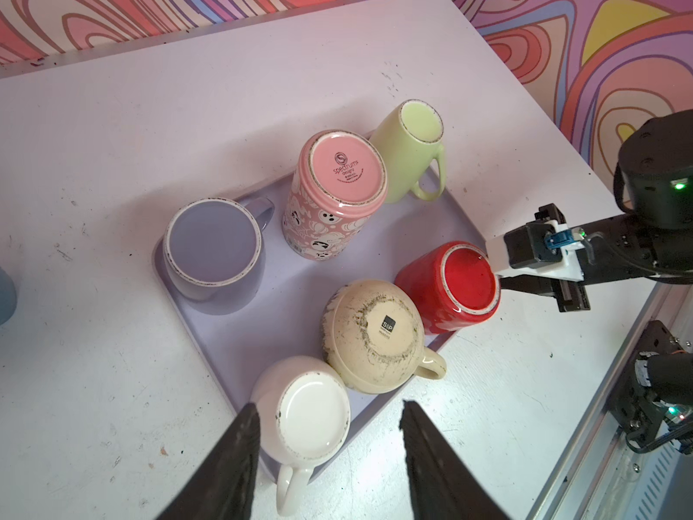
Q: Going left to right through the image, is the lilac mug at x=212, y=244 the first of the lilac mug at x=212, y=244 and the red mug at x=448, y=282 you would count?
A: Yes.
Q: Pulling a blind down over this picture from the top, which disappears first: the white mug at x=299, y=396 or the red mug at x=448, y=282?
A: The red mug.
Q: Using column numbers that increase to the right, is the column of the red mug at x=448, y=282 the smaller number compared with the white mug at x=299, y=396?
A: No.
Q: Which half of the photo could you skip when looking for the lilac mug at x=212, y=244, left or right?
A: Right.
